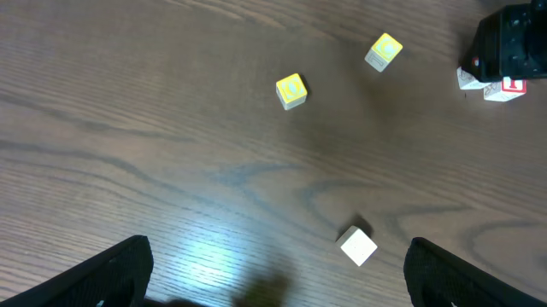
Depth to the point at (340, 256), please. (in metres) 0.337 m
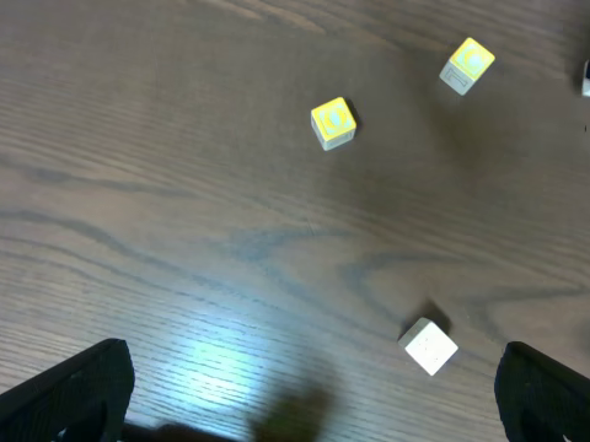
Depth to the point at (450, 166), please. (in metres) 0.353 m
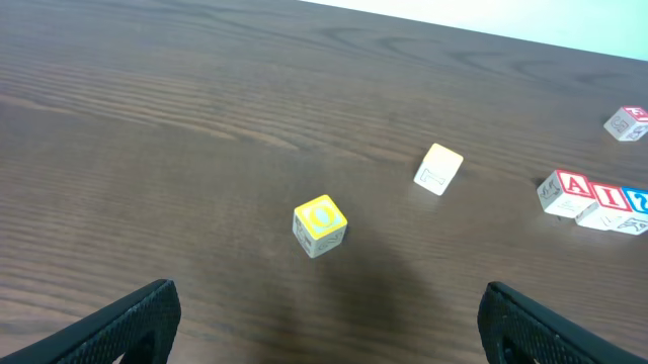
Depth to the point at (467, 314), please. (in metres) 0.239 m
